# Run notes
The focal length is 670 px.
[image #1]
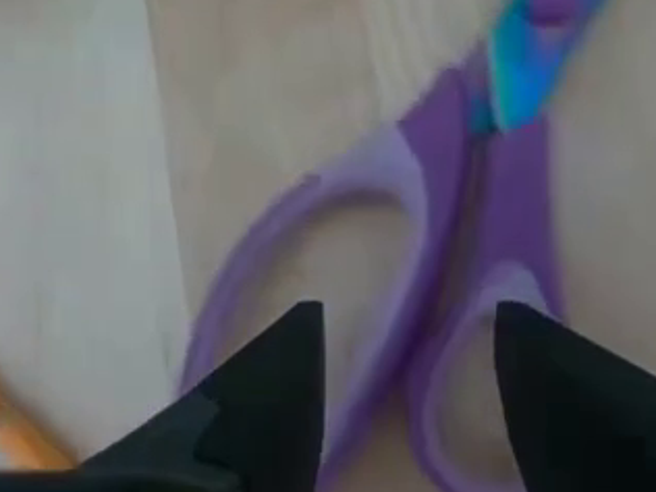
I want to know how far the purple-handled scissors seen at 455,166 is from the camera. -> 12.4 centimetres.
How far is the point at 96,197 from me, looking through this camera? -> 14.3 centimetres.
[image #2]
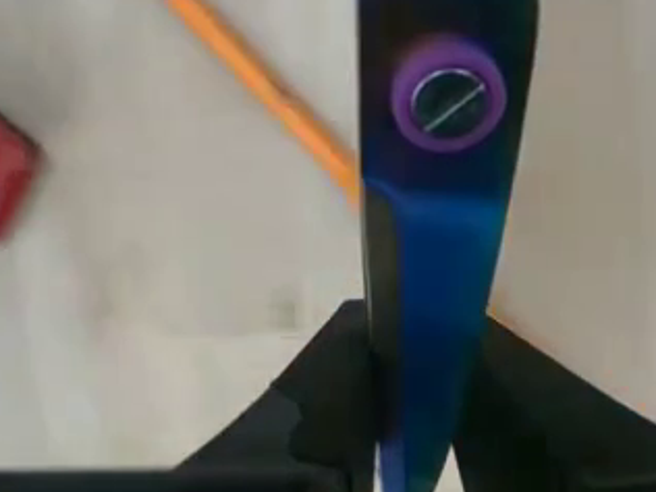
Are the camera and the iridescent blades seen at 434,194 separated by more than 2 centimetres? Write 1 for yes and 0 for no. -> 1
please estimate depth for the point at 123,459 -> 21.4 centimetres.
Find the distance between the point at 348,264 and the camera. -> 18.5 centimetres.
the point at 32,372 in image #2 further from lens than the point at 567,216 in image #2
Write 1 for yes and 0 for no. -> 1
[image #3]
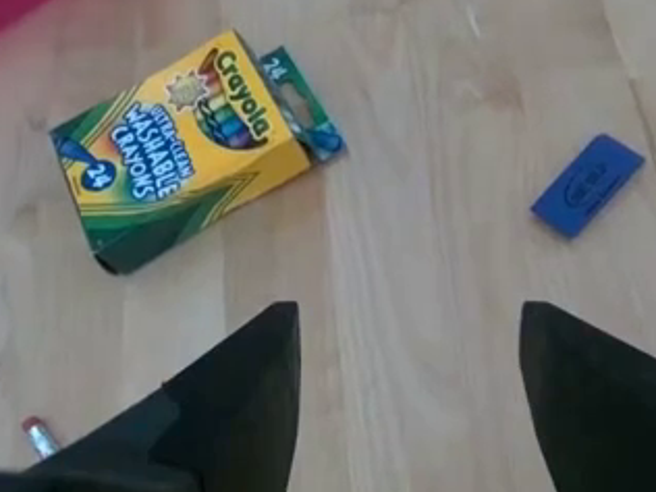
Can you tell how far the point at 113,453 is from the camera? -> 6.2 centimetres.
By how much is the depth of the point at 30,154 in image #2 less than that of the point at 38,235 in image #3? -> 11.7 centimetres.
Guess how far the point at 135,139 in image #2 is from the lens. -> 19.1 centimetres.
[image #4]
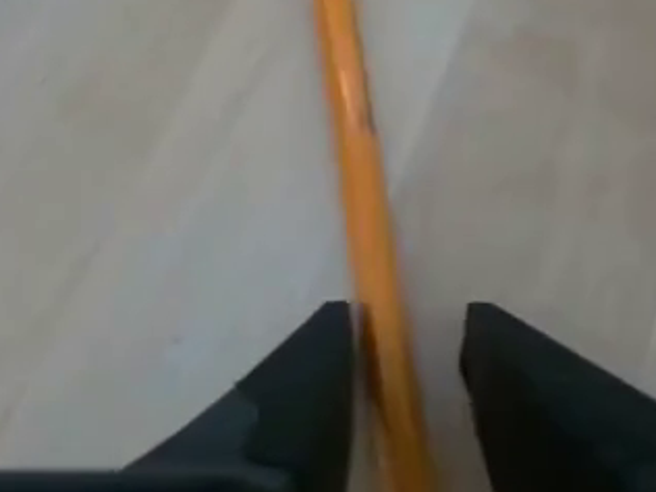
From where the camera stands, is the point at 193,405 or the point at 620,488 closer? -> The point at 620,488.
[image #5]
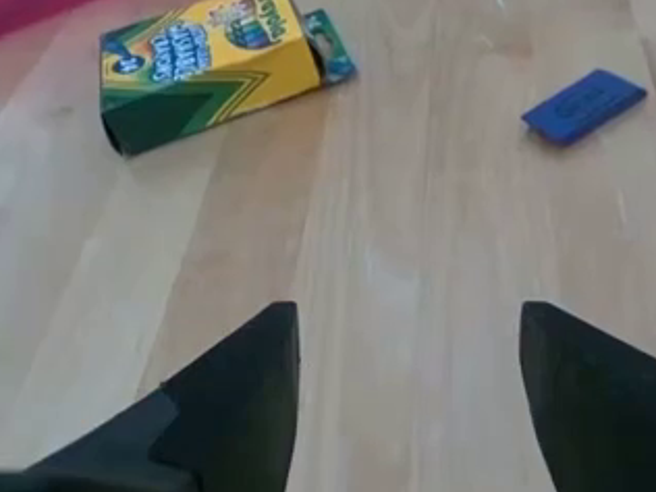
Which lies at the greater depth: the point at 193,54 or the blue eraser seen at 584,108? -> The point at 193,54.
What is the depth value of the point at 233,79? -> 29.4 centimetres.
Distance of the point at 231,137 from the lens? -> 29.9 centimetres.
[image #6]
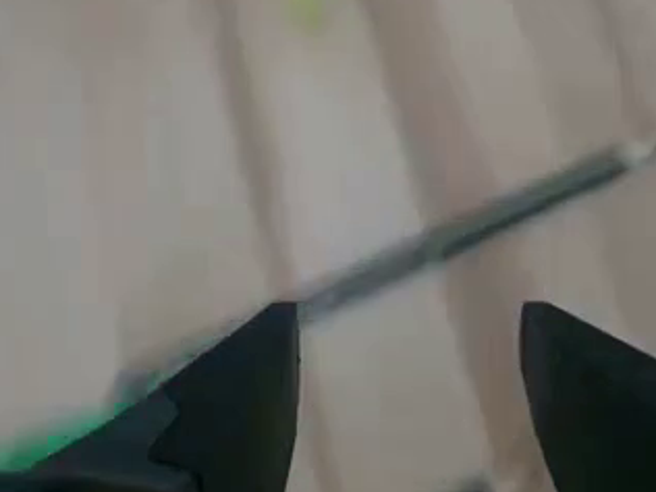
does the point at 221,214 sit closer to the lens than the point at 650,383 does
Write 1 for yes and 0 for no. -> 0
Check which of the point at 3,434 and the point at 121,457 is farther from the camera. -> The point at 3,434.
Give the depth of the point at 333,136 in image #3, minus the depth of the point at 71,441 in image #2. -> 7.8 centimetres.
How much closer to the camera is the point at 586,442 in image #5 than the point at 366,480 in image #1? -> 4.2 centimetres.
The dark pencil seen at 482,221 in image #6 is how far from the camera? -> 18.8 centimetres.
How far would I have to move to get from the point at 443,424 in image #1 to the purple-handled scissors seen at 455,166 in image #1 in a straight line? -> 4.7 centimetres.
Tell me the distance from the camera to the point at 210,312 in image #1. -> 13.4 centimetres.
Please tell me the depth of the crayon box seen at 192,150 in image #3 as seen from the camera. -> 28.2 centimetres.
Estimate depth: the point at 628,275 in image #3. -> 25.1 centimetres.
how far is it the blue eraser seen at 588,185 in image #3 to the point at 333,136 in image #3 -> 10.9 centimetres.
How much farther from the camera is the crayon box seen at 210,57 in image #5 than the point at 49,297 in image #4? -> 18.8 centimetres.
